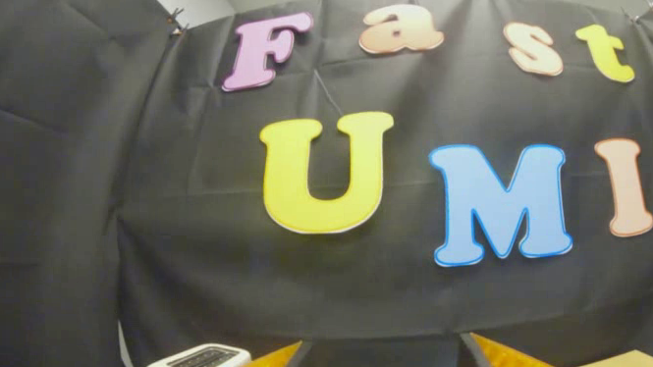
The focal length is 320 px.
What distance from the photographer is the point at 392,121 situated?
782mm

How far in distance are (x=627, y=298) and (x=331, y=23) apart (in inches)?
53.25

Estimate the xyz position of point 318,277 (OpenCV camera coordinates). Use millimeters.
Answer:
(-23, 249, 710)

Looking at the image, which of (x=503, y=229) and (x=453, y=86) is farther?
(x=453, y=86)

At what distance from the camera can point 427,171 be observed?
2.374 ft

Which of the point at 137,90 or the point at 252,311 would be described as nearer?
the point at 252,311

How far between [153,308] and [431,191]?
866mm

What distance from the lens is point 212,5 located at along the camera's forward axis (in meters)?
1.713

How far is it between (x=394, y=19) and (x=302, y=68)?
14.90 inches

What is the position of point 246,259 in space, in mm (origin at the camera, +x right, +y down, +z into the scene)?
(-205, 212, 752)

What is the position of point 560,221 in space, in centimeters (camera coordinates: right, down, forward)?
(55.7, 9.7, 59.8)

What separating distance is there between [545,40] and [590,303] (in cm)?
92.5

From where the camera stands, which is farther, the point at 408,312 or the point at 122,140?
the point at 122,140

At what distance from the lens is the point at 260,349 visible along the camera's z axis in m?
0.695

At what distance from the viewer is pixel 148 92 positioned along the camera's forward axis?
1005 millimetres

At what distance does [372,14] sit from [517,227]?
2.988 feet

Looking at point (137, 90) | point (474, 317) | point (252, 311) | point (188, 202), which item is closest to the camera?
point (474, 317)

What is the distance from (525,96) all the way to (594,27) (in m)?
0.607

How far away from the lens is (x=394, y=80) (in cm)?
82.7

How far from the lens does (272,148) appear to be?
32.51 inches

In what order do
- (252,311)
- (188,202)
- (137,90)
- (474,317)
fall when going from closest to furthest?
(474,317) → (252,311) → (188,202) → (137,90)

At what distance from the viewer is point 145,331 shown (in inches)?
29.59

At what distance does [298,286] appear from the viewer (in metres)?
0.713
